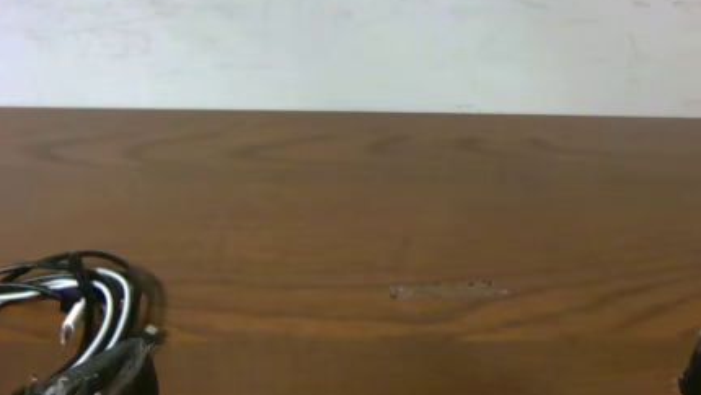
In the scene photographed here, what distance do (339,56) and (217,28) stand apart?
13.1cm

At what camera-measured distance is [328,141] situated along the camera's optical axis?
21.83 inches

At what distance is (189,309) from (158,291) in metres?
0.031

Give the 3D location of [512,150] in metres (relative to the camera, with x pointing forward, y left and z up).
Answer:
(0.529, -0.167, 0.048)

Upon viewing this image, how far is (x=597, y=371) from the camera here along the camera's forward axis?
0.956 feet

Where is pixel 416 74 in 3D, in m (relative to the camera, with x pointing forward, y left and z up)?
(0.589, -0.075, 0.138)

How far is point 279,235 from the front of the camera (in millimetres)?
415

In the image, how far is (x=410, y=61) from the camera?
584 millimetres

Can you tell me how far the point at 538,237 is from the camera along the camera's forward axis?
1.325 ft

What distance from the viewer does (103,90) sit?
2.053 feet

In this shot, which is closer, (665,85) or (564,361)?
(564,361)

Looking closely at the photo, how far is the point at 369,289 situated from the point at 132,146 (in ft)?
1.051

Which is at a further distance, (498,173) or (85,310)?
(498,173)

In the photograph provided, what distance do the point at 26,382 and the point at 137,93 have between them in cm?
38.9

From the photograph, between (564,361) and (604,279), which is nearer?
(564,361)

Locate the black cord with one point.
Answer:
[57,260]

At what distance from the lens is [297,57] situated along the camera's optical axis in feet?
1.937

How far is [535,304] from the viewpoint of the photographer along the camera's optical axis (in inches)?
13.37
